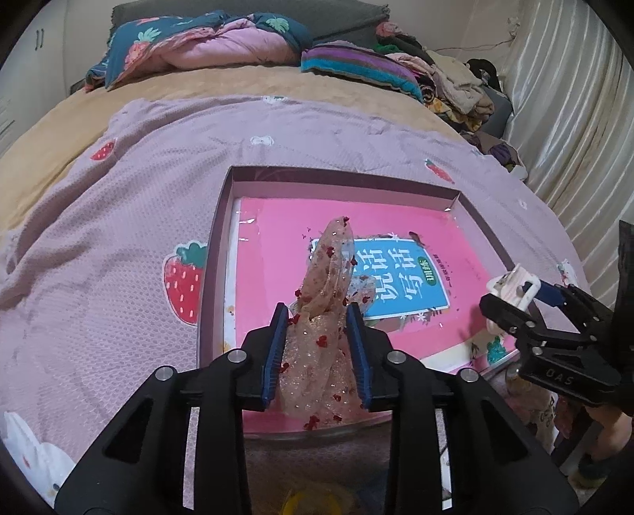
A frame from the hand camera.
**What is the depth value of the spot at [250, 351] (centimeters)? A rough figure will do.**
Close to 8 centimeters.

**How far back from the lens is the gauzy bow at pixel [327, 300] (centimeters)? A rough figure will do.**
About 12 centimeters.

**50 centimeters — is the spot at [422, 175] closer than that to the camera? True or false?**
true

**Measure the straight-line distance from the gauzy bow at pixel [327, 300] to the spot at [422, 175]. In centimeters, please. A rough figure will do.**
The distance is about 33 centimeters.

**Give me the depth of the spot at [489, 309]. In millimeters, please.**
I'd say 145 millimeters.

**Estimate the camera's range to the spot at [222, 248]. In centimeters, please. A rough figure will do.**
Looks like 18 centimeters.

